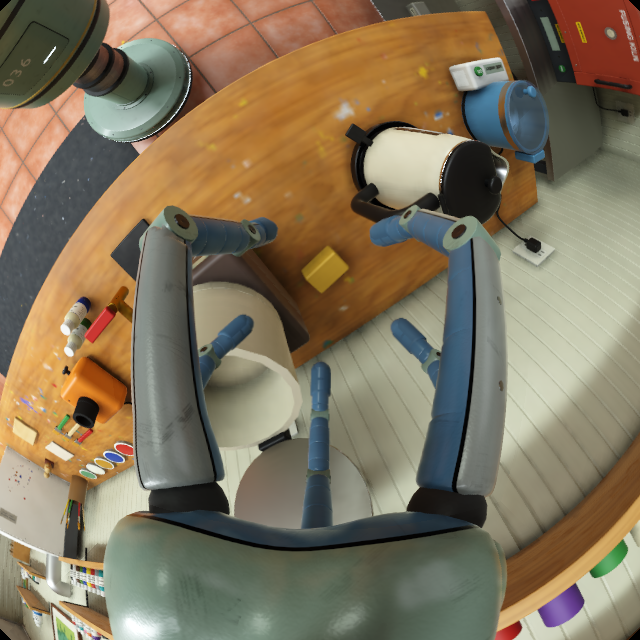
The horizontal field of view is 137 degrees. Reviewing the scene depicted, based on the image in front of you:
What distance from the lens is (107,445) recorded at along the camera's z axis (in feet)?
2.142

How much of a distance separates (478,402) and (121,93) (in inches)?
41.14

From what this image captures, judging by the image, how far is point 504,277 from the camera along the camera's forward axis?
507 millimetres

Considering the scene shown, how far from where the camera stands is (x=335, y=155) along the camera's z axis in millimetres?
405

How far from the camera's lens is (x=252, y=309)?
0.323 meters

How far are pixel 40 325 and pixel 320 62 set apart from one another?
31.19 inches

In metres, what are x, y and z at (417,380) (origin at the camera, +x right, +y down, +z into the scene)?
(0.186, 0.116, 0.480)

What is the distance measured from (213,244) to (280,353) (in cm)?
21.9

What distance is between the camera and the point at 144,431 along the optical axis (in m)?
0.035

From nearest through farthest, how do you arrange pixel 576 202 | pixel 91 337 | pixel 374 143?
pixel 91 337
pixel 374 143
pixel 576 202

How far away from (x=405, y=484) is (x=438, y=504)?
426 mm

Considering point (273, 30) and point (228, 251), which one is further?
point (273, 30)

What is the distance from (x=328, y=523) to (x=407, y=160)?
0.385 m

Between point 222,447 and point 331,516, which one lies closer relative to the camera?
point 331,516

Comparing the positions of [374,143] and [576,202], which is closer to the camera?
[374,143]

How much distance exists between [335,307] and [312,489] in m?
0.485

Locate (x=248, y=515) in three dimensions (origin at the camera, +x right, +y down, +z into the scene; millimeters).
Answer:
(-98, 267, 289)

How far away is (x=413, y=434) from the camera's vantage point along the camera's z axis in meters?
0.416

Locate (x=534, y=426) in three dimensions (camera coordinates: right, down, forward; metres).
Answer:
(0.339, 0.169, 0.305)

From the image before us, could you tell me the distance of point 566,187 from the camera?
0.538 m

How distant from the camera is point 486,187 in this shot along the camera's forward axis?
26.7 cm

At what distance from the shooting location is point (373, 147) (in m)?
0.366

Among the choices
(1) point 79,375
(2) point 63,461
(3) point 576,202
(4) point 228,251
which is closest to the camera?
(4) point 228,251
